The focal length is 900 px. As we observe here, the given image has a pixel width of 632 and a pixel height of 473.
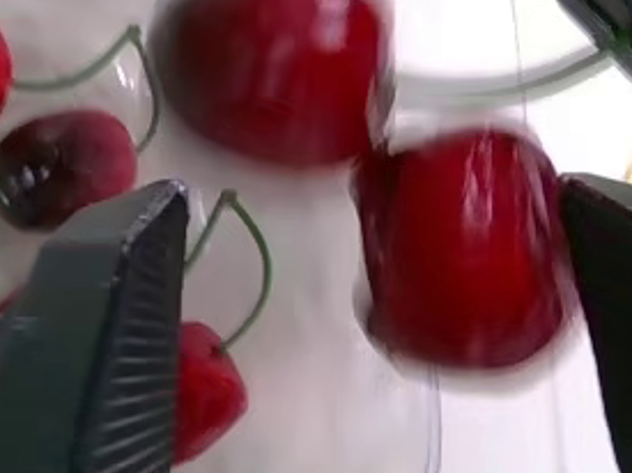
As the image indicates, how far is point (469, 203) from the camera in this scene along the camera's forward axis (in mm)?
97

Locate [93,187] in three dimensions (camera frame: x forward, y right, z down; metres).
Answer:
(0.195, -0.049, -0.011)

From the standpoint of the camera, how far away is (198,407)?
20.1 centimetres

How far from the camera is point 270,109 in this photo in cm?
9.9

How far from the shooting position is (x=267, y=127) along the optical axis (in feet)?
0.33

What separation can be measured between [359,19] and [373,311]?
1.32 inches

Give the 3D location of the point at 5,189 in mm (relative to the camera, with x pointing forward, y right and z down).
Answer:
(193, -67, -10)

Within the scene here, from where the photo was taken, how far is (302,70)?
99 millimetres

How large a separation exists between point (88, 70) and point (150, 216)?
0.12 m

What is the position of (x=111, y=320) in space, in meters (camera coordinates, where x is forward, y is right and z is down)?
(0.076, -0.017, 0.007)

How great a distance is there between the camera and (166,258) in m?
0.11

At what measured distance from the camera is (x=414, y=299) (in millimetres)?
99

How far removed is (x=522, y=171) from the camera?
101mm

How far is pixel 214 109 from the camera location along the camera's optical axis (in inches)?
3.84
